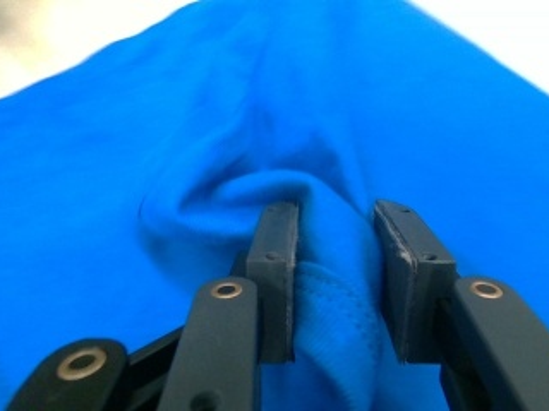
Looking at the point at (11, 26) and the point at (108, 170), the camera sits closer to the point at (108, 170).
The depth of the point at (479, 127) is 14.0 cm.
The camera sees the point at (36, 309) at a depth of 11.5 cm.
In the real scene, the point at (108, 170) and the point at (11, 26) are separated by 11.2 cm, point to point.
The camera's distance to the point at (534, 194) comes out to 12.8 cm.
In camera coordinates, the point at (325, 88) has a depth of 14.1 cm.
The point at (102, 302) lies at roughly 9.6 cm from the camera.
